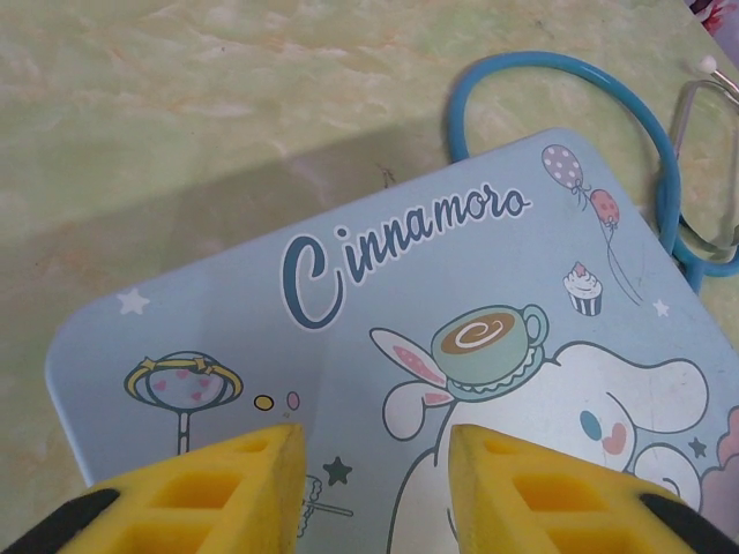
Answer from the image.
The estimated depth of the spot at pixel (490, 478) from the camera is 6.8 cm.
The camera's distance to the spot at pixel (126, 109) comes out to 19.3 cm.
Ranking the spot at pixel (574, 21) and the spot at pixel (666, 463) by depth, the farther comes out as the spot at pixel (574, 21).
